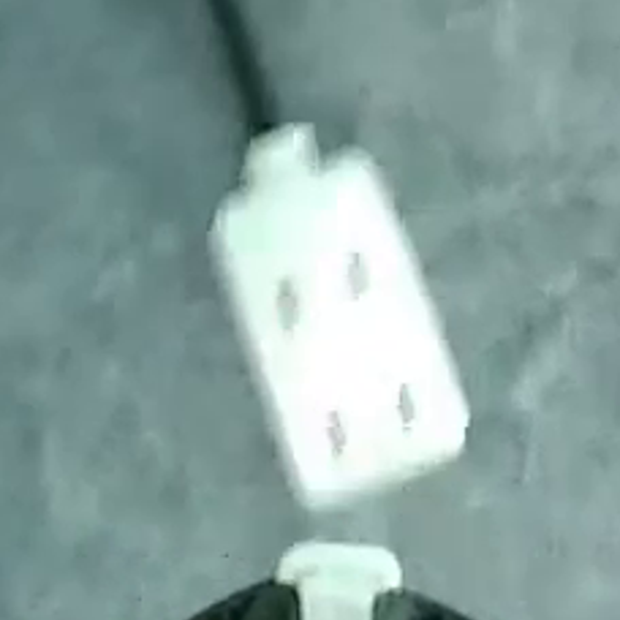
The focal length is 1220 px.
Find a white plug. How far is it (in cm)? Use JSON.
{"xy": [314, 254], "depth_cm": 19.5}
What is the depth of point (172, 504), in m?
0.22
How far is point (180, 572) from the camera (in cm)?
21.9
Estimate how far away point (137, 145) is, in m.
0.21
